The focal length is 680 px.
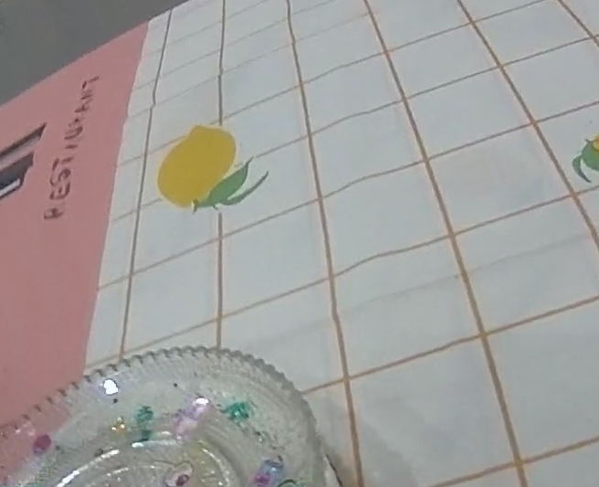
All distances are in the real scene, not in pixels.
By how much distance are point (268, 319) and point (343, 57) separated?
0.562 ft

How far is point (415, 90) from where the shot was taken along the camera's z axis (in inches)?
12.61

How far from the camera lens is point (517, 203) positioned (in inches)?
9.81

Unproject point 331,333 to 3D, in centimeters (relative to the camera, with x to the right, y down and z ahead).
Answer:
(1.2, 3.2, 24.5)

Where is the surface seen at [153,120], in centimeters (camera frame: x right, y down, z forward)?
(-8.9, -7.7, 41.1)

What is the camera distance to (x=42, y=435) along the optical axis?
200mm

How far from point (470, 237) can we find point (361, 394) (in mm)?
73

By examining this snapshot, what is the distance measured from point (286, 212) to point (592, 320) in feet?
0.468

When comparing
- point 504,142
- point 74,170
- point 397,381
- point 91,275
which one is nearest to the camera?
point 397,381

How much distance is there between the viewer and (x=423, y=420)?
0.678 ft

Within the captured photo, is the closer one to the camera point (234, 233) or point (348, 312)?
point (348, 312)

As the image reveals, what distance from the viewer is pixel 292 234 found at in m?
0.290

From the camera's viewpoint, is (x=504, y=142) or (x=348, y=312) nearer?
(x=348, y=312)

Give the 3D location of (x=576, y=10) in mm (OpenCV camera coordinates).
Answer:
(139, -123, 316)

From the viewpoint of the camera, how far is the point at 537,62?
300 millimetres

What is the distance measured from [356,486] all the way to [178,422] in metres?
0.059

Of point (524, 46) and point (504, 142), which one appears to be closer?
point (504, 142)

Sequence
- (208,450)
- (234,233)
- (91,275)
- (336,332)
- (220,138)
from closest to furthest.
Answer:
1. (208,450)
2. (336,332)
3. (234,233)
4. (91,275)
5. (220,138)

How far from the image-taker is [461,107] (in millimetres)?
300

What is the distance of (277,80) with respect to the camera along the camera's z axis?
14.87 inches

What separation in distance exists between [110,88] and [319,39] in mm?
168

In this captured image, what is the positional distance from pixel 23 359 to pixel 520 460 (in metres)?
0.241

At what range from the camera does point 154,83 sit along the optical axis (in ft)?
1.468
